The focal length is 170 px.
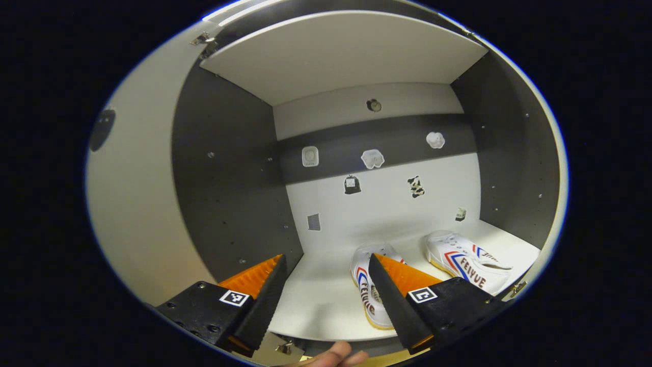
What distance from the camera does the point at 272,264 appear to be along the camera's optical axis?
12.3cm

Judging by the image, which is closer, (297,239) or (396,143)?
(396,143)

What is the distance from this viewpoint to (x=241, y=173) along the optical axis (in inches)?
8.39

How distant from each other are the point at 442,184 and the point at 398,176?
4.55 inches

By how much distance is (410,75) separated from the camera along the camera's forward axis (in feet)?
0.77

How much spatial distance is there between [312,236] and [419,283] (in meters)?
0.31

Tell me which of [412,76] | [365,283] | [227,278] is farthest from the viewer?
[412,76]

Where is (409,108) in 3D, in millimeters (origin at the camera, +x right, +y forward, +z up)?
(176, 275, 186)

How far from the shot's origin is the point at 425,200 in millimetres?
317

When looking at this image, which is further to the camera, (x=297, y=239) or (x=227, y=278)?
(x=297, y=239)

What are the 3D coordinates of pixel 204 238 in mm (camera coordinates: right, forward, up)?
(-123, 122, -60)

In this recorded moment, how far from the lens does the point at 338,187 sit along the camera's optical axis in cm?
33.6

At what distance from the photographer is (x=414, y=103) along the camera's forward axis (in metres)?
0.27

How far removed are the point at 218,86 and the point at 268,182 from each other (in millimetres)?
211

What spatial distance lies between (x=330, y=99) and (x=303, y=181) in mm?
206

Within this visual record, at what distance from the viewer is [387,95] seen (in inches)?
10.83

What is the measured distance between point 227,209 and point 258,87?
25.7 cm

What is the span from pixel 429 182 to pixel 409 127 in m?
0.14

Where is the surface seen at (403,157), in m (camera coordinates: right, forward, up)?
(0.159, 0.304, 0.067)

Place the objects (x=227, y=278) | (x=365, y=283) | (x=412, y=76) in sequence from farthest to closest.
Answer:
(x=412, y=76), (x=365, y=283), (x=227, y=278)

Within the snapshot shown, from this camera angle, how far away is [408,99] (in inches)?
10.58

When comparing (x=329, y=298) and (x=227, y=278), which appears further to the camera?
(x=329, y=298)

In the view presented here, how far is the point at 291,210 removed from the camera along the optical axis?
36.2 cm
